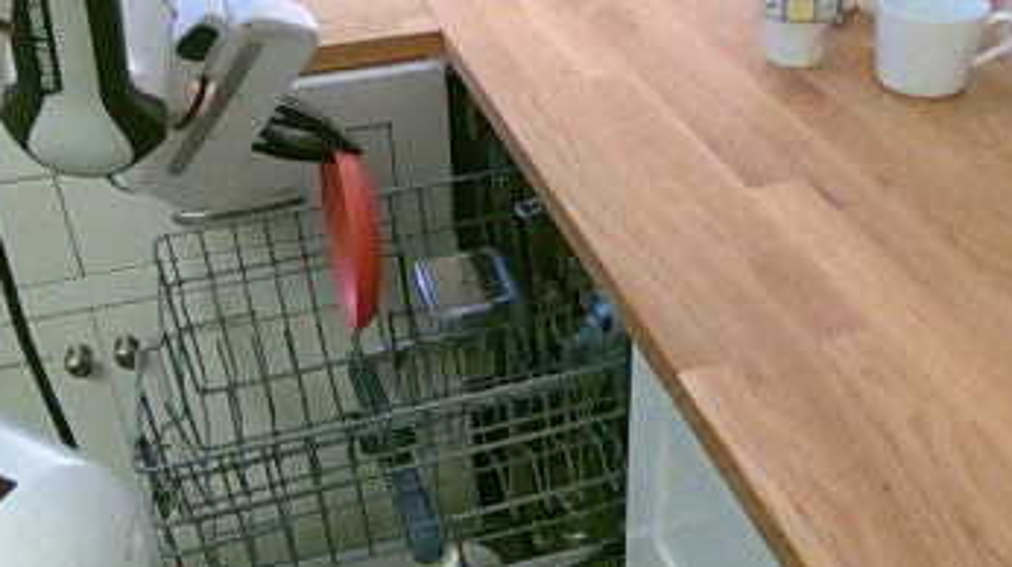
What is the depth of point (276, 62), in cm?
90.9
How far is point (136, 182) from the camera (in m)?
0.935
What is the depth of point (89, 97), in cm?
68.8
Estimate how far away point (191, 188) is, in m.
0.963
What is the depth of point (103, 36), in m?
0.645
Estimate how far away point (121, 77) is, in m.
0.680
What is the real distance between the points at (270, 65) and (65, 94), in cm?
24.2
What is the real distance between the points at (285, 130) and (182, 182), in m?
0.096
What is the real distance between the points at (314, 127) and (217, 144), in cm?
8.5
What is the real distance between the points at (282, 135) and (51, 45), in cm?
33.2
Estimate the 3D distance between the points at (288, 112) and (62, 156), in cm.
25.6
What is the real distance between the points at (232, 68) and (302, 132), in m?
0.098
